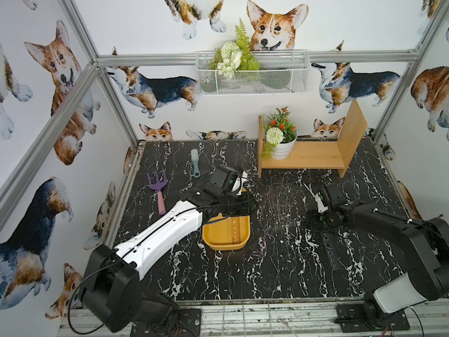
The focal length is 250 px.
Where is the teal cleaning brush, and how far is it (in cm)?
(194, 153), 117.9 cm
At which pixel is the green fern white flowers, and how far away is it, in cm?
(233, 57), 80.2 cm
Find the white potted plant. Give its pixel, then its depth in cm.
(283, 150), 98.8 cm
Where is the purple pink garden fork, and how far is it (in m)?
(158, 184), 1.081 m
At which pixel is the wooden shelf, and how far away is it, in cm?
(306, 154), 107.9 cm
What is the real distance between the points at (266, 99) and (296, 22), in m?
0.33
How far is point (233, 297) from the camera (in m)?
0.80
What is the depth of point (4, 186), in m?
0.57
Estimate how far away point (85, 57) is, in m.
0.90
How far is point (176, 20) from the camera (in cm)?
86.0
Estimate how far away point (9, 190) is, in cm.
56.6
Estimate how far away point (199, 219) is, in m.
0.56
